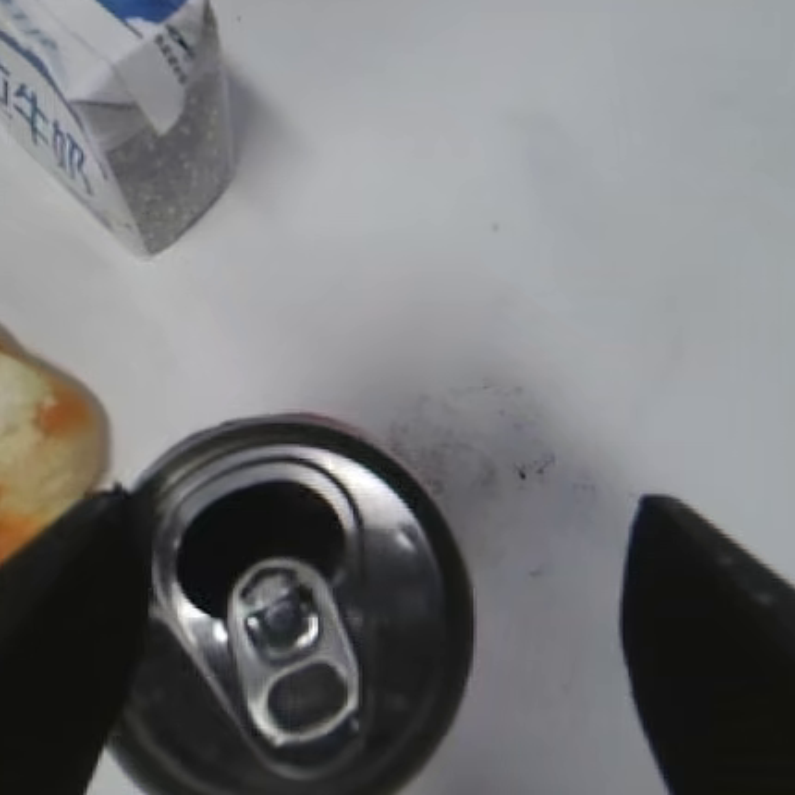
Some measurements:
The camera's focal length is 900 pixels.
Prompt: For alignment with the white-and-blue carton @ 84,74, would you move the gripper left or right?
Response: Left

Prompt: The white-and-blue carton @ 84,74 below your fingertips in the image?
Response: No

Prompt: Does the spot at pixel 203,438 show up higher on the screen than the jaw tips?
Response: Yes

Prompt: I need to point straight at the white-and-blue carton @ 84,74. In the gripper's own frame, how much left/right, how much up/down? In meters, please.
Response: Left: 0.060 meters; up: 0.055 meters

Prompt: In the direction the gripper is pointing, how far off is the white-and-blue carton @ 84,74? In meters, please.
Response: About 0.092 meters

